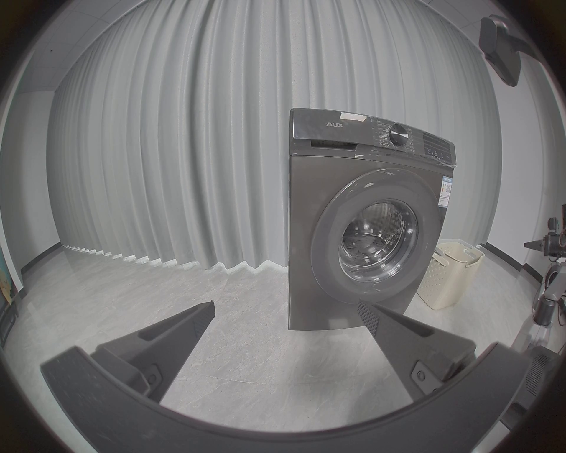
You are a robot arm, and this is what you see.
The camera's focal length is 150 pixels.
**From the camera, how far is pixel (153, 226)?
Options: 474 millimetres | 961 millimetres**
961 millimetres

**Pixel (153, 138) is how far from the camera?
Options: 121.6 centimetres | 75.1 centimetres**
75.1 centimetres

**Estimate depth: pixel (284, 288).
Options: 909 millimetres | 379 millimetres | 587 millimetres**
909 millimetres

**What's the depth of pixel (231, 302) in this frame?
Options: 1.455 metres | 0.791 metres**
0.791 metres

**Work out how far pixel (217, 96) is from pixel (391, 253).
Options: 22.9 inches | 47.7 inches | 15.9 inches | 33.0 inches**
47.7 inches

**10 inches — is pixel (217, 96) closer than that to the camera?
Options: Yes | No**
No

